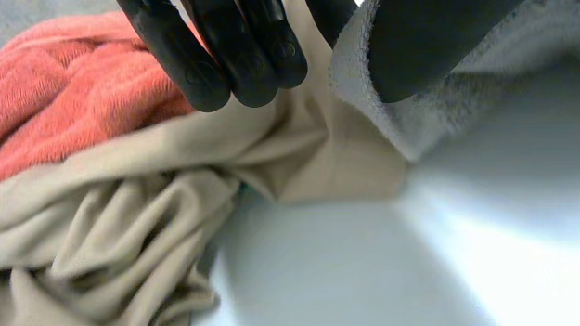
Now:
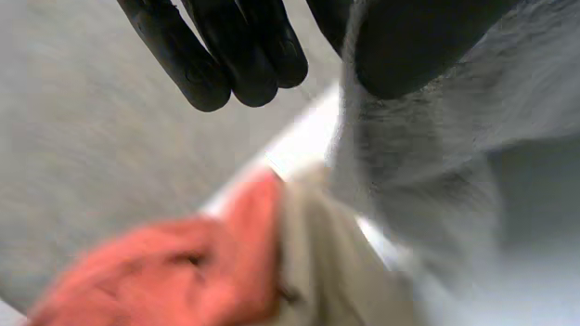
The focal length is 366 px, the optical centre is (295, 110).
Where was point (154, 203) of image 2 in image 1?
hidden
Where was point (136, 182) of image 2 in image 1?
hidden
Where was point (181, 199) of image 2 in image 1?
hidden
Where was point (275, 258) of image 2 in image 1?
hidden
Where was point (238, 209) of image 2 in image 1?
hidden
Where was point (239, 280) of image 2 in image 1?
hidden
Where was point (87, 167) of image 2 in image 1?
out of view
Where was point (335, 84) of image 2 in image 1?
out of view
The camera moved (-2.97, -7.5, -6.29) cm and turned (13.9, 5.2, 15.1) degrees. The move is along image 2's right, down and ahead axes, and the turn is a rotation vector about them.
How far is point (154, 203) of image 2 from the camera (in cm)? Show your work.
Match in image 1: hidden, so can't triangulate
Depth ≈ 63.2 cm
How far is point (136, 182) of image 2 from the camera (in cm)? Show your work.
Match in image 1: hidden, so can't triangulate
Depth ≈ 60.9 cm
